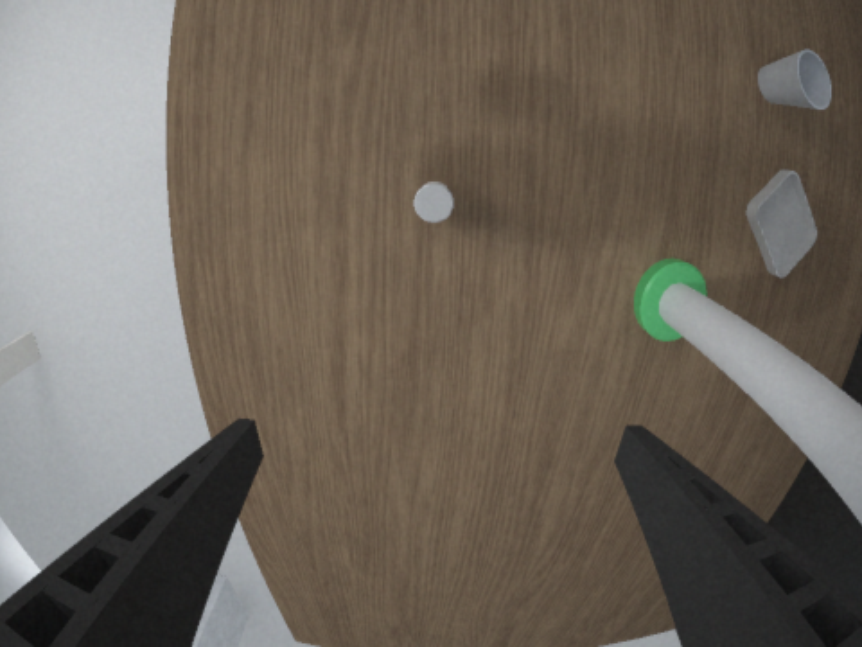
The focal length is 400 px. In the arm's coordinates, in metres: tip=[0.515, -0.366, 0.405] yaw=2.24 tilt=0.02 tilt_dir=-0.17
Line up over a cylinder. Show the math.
Cylinder: at (433, 202)
Going straight down, the gripper lands at: (440, 231)
Offset right in the picture ≈ -0.005 m
Offset up in the picture ≈ 0.034 m
Picture right, in the arm's axes = (cos(yaw), sin(yaw)) = (cos(2.24), sin(2.24)) = (-0.620, 0.784)
Picture up, in the arm's axes = (-sin(yaw), cos(yaw)) = (-0.784, -0.620)
Move = offset right · picture right + offset up · picture up = -0.005 · (-0.620, 0.784) + 0.034 · (-0.784, -0.620) = (-0.024, -0.025) m
New position = tip + move = (0.515, -0.366) + (-0.024, -0.025) = (0.491, -0.391) m
Distance to move = √((-0.024)² + (-0.025)²) = 0.035 m
Lined up before moving (within 0.02 m)? 0.035 ≥ 0.02, so no
